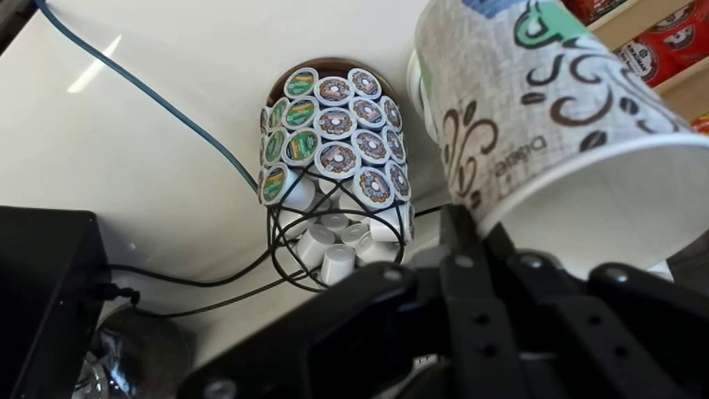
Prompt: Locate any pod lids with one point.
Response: (334, 123)

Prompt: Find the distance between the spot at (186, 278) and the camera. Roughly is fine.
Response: The depth is 103 cm.

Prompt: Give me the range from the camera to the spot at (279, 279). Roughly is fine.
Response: Approximately 99 cm.

